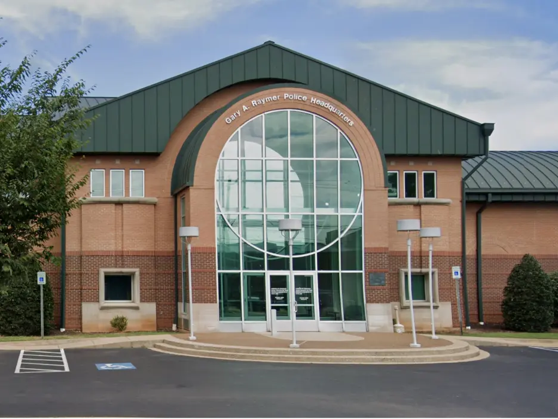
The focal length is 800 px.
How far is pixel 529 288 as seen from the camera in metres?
30.2

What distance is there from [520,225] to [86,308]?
1828 cm

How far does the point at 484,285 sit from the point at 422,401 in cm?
1971

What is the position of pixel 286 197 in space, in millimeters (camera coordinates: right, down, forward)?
(276, -414, 28312)

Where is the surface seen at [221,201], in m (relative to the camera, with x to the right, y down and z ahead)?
(-2.02, -0.28, 28.03)

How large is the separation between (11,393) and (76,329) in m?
14.8

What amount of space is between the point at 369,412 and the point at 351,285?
14998 millimetres

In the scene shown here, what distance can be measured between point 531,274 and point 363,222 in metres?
7.04

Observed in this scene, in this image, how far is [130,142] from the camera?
29.5m

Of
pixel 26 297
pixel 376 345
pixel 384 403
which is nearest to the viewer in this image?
pixel 384 403

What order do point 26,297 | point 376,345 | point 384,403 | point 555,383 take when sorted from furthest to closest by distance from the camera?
point 26,297, point 376,345, point 555,383, point 384,403

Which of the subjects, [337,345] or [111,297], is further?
[111,297]

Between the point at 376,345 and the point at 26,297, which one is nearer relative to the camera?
the point at 376,345

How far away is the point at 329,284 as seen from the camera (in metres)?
28.1

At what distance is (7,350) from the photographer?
22.8m

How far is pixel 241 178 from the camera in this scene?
2822cm

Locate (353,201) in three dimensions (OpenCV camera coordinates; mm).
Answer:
(2663, -290, 28640)

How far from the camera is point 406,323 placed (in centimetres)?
3059

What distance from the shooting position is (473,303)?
1300 inches

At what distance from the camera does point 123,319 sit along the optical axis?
2903cm

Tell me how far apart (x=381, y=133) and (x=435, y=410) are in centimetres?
1821

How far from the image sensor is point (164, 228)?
30.3 meters

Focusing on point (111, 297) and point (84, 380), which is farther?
point (111, 297)
